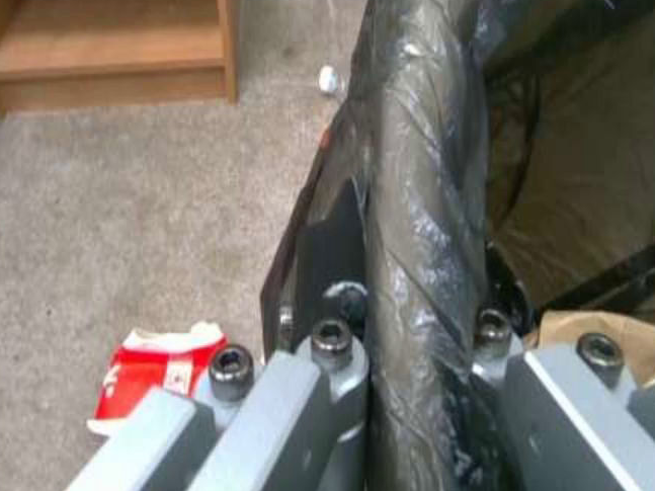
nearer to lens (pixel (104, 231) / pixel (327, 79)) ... Pixel (104, 231).
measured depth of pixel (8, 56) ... 73.3 centimetres.
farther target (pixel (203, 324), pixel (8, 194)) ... Pixel (8, 194).
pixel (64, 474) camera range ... 47.8 centimetres.
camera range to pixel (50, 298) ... 58.3 centimetres.
